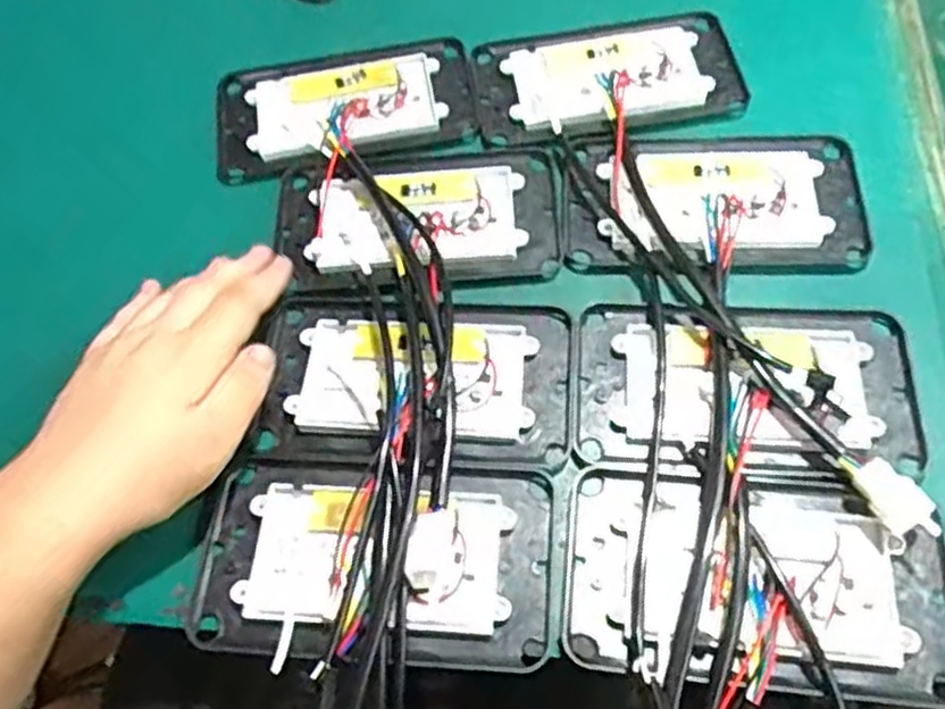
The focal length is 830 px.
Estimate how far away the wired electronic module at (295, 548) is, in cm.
36.7
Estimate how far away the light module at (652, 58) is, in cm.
49.2
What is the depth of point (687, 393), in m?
0.381
